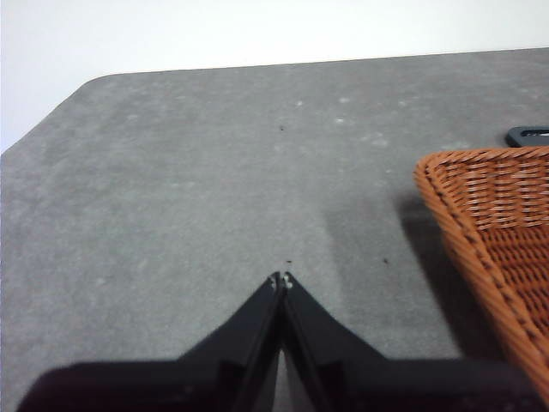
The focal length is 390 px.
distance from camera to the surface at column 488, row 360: 9.0 inches
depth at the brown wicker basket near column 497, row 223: 12.0 inches
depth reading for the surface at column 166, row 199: 15.0 inches
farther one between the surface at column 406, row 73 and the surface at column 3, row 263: the surface at column 406, row 73
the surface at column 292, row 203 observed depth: 14.3 inches
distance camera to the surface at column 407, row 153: 17.0 inches
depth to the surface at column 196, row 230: 13.3 inches
